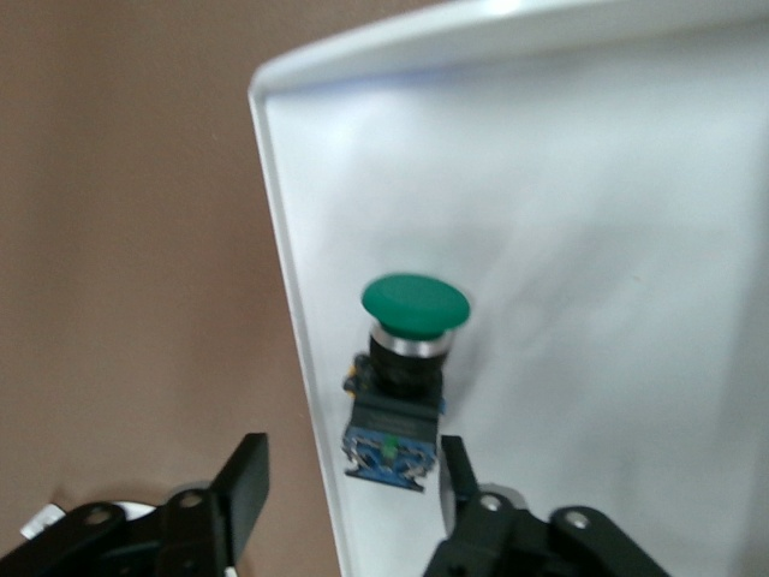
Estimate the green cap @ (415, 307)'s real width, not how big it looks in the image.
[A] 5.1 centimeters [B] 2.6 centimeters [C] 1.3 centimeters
[A] 5.1 centimeters
